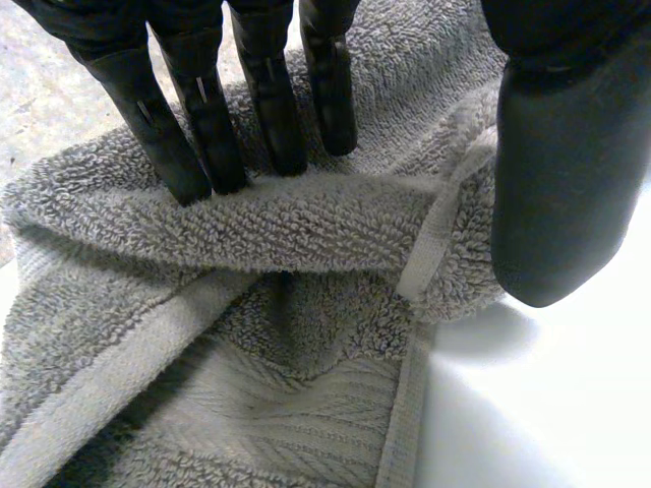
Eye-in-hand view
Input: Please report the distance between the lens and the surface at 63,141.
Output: 0.532 m
